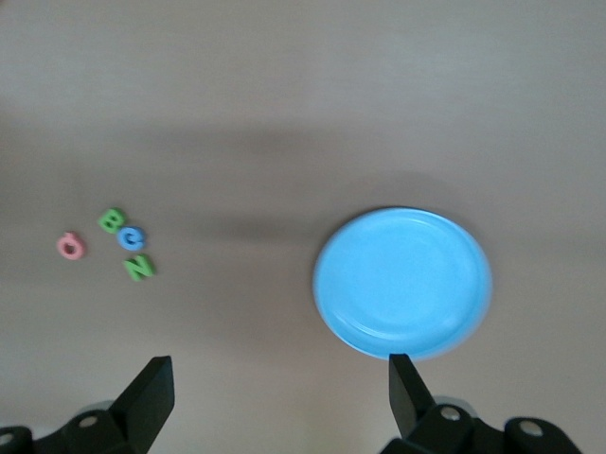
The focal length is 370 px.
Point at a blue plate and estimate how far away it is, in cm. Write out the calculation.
Pixel: (402, 283)
Opposite edges: (313, 280), (490, 285)
Size in pixels = √((490 - 313)² + (285 - 280)²) = 177 px
Actual size ≈ 20.3 cm
Depth = focal length · actual size / size in pixels = 370 · 20.3 / 177 = 42.4 cm
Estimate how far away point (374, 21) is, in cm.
36.8
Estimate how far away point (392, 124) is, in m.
0.397
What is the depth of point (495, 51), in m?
0.364
